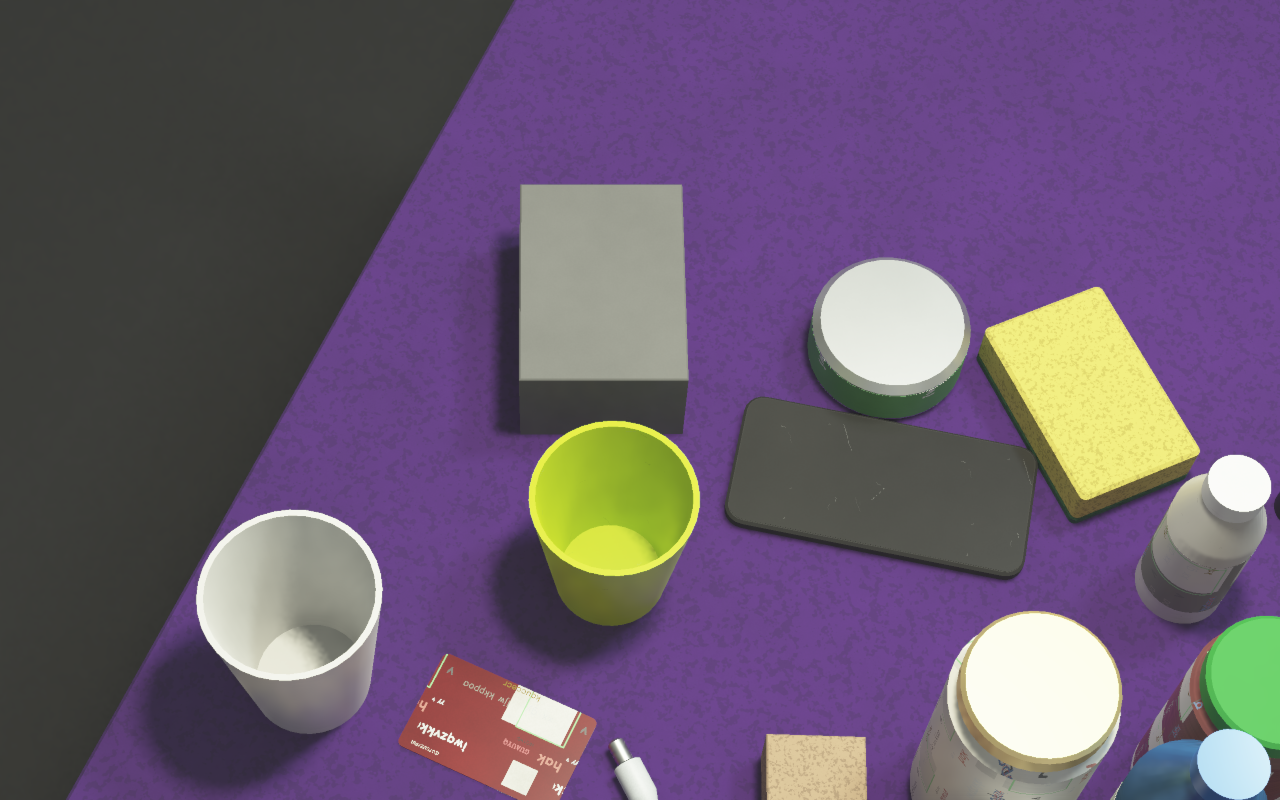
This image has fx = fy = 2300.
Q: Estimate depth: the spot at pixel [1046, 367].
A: About 1.22 m
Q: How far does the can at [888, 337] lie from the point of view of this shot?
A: About 1.22 m
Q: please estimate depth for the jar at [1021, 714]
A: About 1.01 m
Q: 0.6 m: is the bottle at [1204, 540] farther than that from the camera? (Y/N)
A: Y
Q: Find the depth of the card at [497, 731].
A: About 1.15 m
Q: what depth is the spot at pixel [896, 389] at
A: About 1.21 m
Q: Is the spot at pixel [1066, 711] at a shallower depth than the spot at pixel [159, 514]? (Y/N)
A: Y
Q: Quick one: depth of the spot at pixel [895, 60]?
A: About 1.35 m
